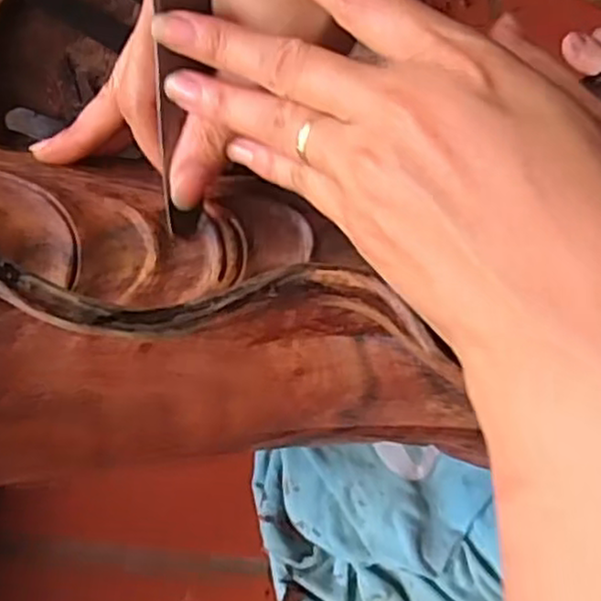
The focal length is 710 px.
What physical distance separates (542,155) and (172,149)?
0.421 feet

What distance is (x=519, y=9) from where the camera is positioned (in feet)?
2.016

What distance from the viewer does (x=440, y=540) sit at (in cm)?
45.3

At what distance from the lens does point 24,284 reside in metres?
0.227

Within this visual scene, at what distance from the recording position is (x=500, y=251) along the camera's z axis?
6.71 inches

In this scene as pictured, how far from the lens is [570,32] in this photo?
1.996 ft

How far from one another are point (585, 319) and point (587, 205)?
0.026 metres

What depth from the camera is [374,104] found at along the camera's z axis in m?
0.188

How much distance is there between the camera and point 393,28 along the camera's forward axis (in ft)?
0.631

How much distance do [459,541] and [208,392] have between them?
0.232 m

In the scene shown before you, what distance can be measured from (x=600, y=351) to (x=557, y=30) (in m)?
0.533

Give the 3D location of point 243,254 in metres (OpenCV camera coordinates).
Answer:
(-0.022, -0.019, 0.270)

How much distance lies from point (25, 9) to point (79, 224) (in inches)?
15.94

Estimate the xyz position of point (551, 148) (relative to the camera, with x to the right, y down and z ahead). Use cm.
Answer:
(5.8, -3.7, 17.0)

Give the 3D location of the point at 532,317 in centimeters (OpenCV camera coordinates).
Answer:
(5.1, 0.2, 16.8)

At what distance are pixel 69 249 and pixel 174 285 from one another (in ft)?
0.136

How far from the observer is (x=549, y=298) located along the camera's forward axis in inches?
6.57

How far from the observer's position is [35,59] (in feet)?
1.837
